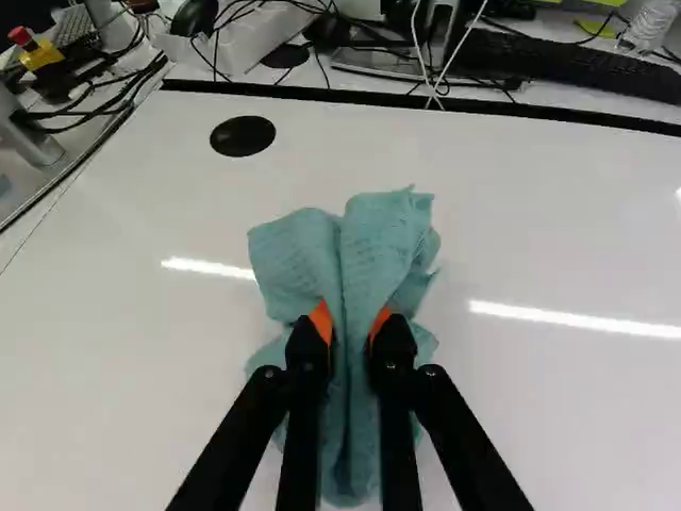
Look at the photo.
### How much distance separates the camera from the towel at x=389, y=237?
around 16.1 cm

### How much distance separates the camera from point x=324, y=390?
around 12.6 cm

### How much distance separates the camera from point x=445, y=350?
around 21.4 cm

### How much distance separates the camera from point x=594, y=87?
around 40.7 cm

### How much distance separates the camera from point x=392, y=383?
around 11.5 cm

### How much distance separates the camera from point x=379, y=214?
around 16.8 cm

